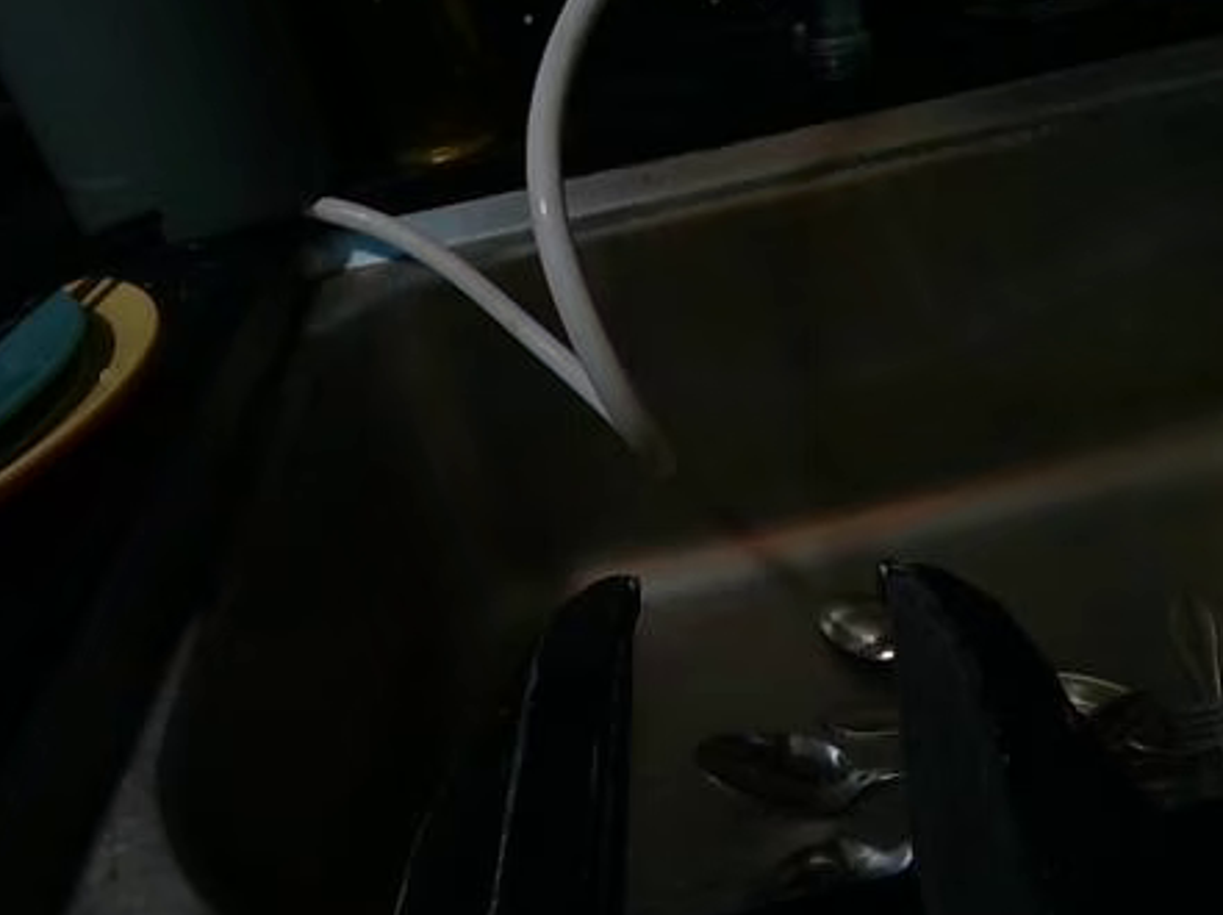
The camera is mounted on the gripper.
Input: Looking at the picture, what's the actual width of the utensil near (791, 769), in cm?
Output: 3.3 cm.
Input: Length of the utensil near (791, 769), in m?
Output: 0.071 m.
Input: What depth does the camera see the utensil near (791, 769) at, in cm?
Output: 46.7 cm.
